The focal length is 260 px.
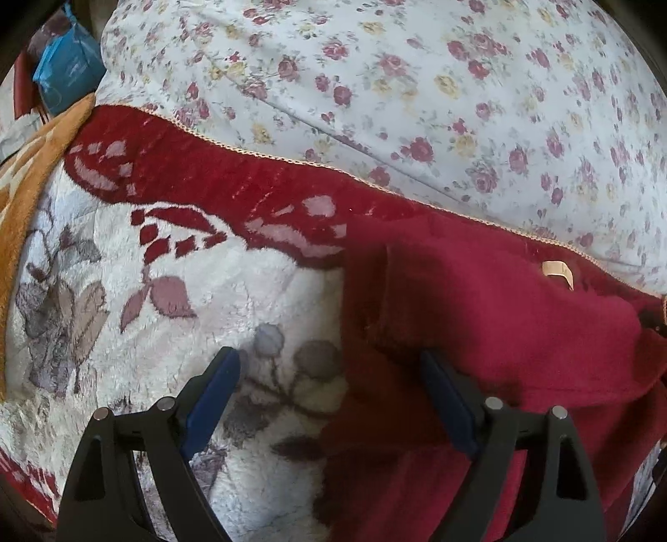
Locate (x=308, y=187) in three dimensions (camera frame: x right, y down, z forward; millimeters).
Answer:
(-20, -86, 229)

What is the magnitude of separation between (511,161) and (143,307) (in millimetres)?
368

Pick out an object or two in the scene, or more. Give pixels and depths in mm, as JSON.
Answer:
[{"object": "plush blanket", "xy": [167, 292], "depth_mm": 166}]

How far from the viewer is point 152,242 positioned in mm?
199

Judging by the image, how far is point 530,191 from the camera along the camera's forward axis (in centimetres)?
20.8

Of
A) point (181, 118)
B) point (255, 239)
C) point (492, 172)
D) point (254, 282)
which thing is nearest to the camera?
point (254, 282)

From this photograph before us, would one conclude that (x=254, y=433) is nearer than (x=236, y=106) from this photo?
Yes

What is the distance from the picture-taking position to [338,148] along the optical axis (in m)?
0.244

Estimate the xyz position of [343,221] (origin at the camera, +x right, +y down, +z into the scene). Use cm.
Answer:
(1.2, -4.9, 21.0)

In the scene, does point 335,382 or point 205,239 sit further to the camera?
point 205,239

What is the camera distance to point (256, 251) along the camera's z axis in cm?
17.1

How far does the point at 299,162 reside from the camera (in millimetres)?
261

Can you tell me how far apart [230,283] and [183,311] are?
40mm

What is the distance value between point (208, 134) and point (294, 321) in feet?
0.868

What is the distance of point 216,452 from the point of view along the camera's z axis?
0.099 meters

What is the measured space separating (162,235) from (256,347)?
158mm

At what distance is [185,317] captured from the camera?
15.2cm

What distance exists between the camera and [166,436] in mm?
55
